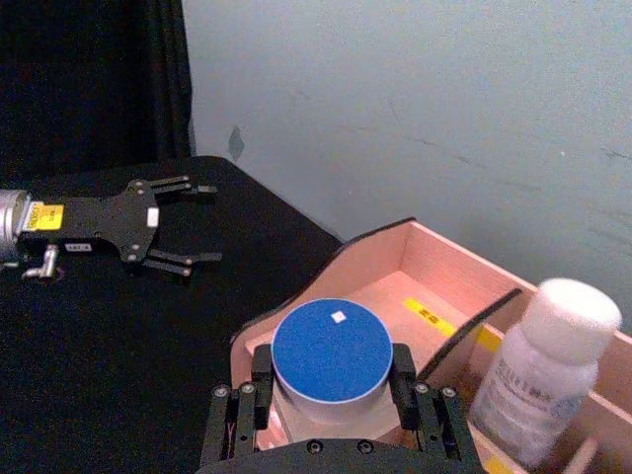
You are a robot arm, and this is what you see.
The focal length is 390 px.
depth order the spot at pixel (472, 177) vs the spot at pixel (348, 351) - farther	spot at pixel (472, 177)
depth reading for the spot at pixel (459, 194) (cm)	40
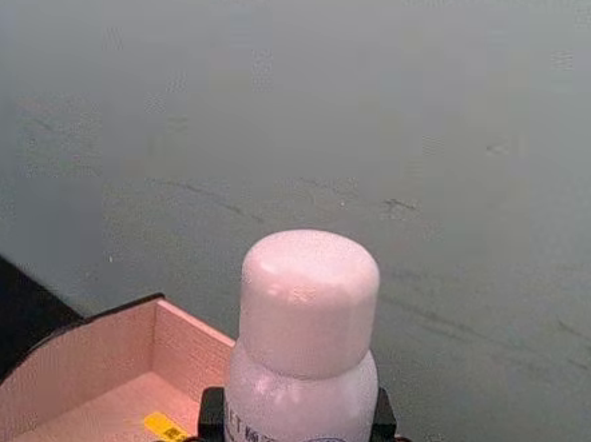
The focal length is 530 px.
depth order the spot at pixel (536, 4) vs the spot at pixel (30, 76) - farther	spot at pixel (30, 76)
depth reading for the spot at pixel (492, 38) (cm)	27
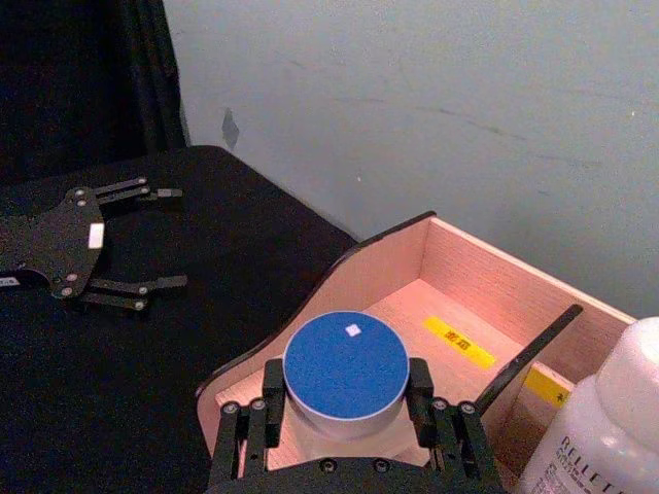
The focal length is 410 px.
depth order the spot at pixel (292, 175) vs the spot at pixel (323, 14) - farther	spot at pixel (292, 175)
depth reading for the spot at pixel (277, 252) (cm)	48
